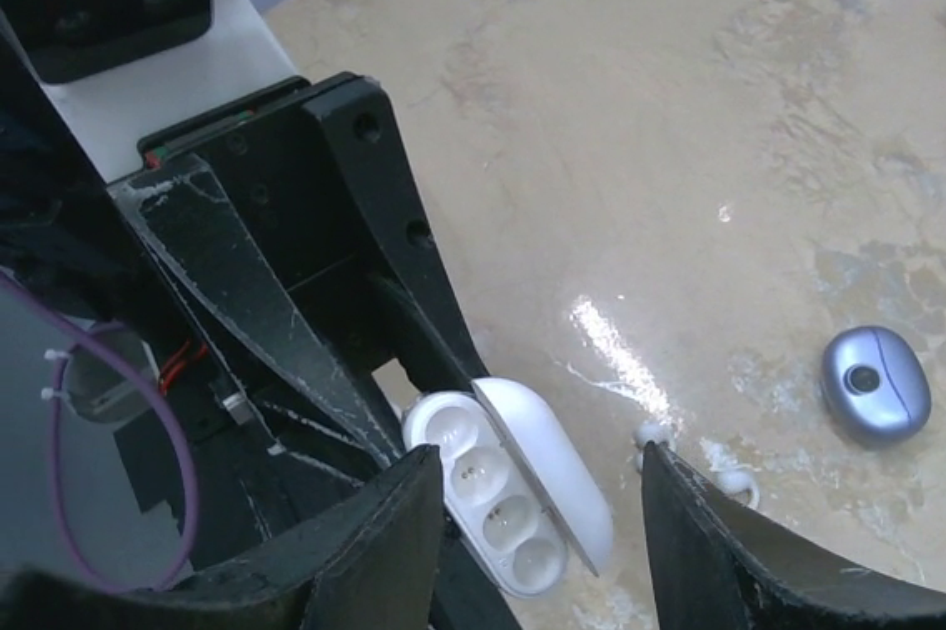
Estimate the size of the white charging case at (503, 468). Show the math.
True size: about 5.7 cm
Edges: (458, 393), (564, 568)
Size in pixels = sqrt((564 - 458)^2 + (568 - 393)^2) = 205 px
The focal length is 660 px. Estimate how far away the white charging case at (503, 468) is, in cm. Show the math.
Depth = focal length * true size / size in pixels = 660 * 5.7 / 205 = 18.4 cm
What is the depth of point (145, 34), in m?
0.148
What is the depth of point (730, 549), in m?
0.085
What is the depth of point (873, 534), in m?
0.330
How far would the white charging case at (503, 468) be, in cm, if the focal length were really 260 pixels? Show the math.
Depth = focal length * true size / size in pixels = 260 * 5.7 / 205 = 7.2 cm
